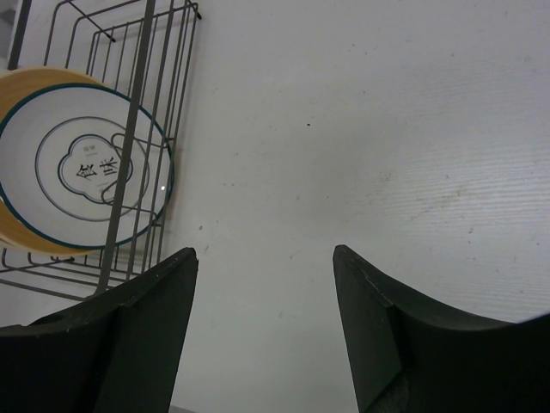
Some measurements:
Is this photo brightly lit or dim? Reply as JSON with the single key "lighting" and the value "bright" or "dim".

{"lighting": "dim"}

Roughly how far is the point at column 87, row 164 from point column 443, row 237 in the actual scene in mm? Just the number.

370

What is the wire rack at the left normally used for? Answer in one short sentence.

It is normally used for holding dishes while they drain and dry.

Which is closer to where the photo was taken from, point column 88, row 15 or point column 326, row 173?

point column 326, row 173

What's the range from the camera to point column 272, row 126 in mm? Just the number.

390

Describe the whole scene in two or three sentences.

A metal wire rack stands at the left on a pale, slightly marked surface, holding a white dish with a dark blue-green rim and a yellowish-orange dish behind it. The rest of the surface is mostly empty apart from a few small specks and scuffs. Two dark gripper fingers reach in from the bottom of the view.

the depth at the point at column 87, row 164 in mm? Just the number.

371

